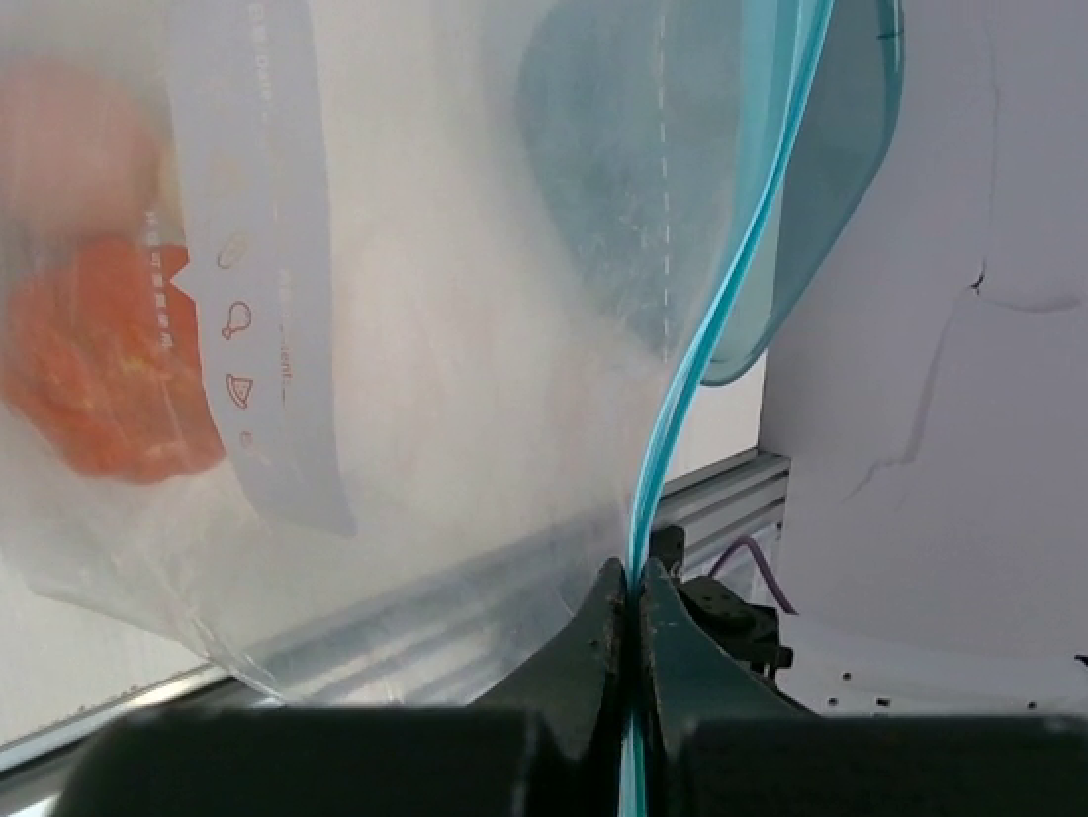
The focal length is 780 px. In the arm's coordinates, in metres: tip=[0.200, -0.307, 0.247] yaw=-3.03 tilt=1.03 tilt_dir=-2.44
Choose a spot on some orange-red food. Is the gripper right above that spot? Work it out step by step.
Orange-red food: at (109, 364)
Where the gripper would land: (101, 390)
Gap right in the picture ≈ 0.004 m
Gap up in the picture ≈ 0.009 m
Picture right, in the arm's axes = (cos(yaw), sin(yaw)) = (cos(-3.03), sin(-3.03)) = (-0.994, -0.111)
Picture up, in the arm's axes = (-sin(yaw), cos(yaw)) = (0.111, -0.994)
Move = gap right * picture right + gap up * picture up = 0.004 * (-0.994, -0.111) + 0.009 * (0.111, -0.994) = (-0.003, -0.009) m
Target = tip + move = (0.200, -0.307) + (-0.003, -0.009) = (0.197, -0.316) m
Distance to move = sqrt((-0.003)^2 + (-0.009)^2) = 0.009 m
Lined up (within 0.02 m)? 0.009 < 0.02, so yes
